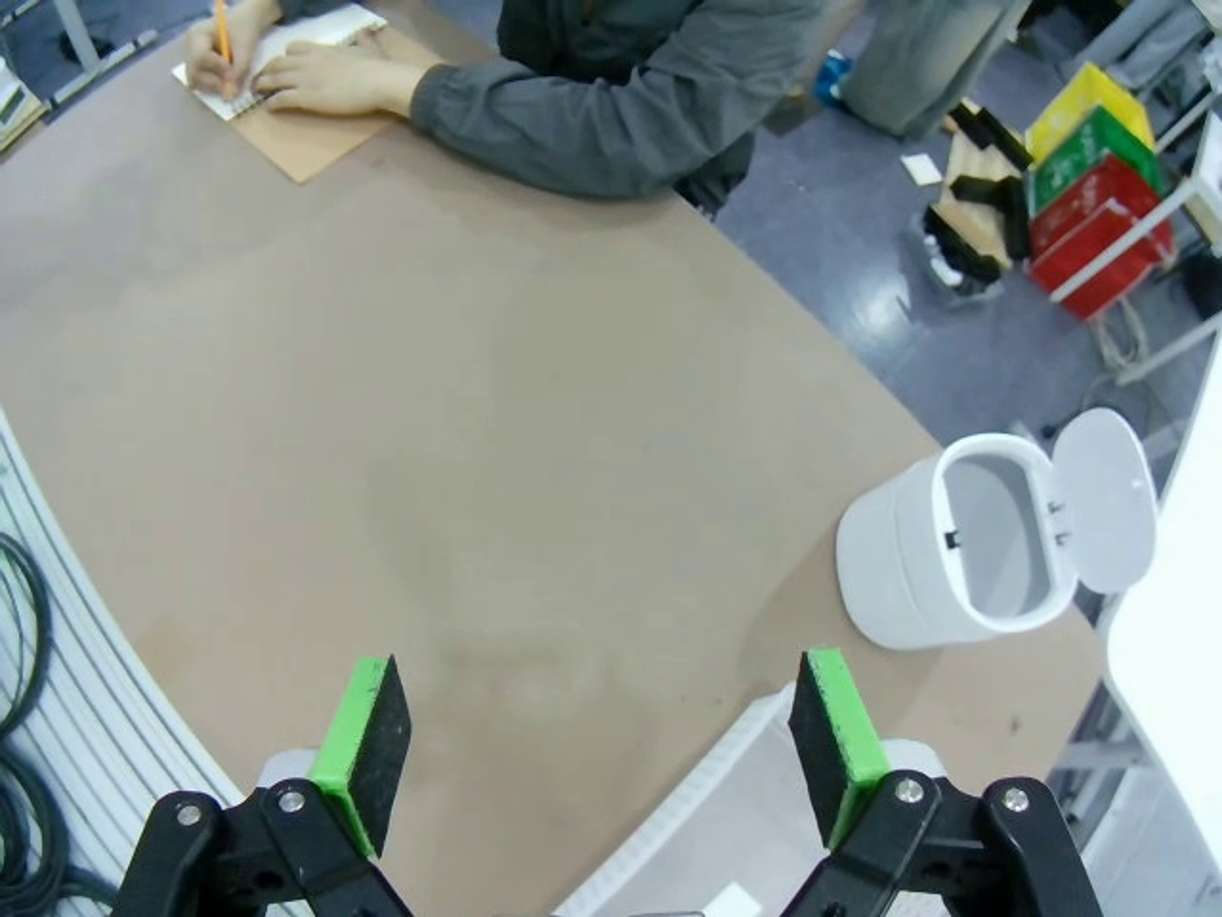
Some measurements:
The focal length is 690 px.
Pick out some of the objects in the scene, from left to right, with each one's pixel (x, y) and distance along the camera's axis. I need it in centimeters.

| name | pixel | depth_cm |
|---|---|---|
| spiral notebook | [302, 146] | 55.0 |
| white trash bin | [990, 535] | 49.0 |
| yellow plastic crate | [1091, 86] | 173.4 |
| green plastic crate | [1100, 132] | 162.2 |
| red plastic crate | [1110, 197] | 151.6 |

